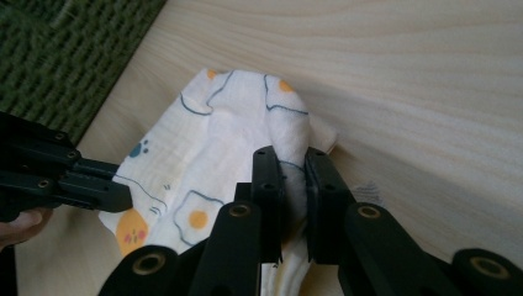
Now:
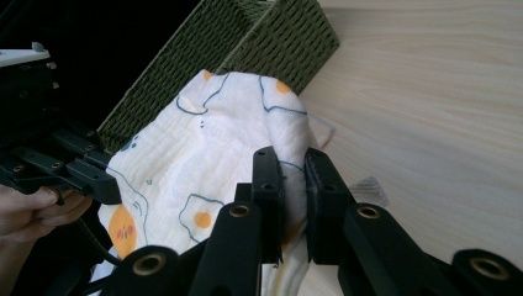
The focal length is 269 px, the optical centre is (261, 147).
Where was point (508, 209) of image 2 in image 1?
[385, 33]
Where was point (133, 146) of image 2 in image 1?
moved
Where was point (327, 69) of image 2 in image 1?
out of view
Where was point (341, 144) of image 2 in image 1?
[214, 19]
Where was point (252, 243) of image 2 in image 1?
on the gripper
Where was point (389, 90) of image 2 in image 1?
out of view
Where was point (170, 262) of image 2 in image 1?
on the gripper
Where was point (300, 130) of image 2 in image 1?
moved
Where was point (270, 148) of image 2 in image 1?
moved
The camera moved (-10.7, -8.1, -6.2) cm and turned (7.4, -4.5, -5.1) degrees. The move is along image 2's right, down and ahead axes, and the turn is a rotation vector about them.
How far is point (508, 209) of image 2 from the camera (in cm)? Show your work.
Same point in image 1: (385, 33)
Lens distortion: small
Without the rotation = (385, 33) rotated by (-7.4, 4.5, 5.1) degrees = (414, 80)
Shift in y = 80 − 209 = -129 px
Pixels from centre = 80 − 147 = -67 px
Depth = (focal length × move down − pixels from centre × move ahead) / shift = (269 × (-8.1) − (-67) × (-6.2)) / (-129) = (-2178.9 − 415.4) / (-129) = -2594.3 / (-129) = 20.1 cm
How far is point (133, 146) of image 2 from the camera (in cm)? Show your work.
Same point in image 1: it moved, so can't triangulate
Estimated depth ≈ 17.8 cm
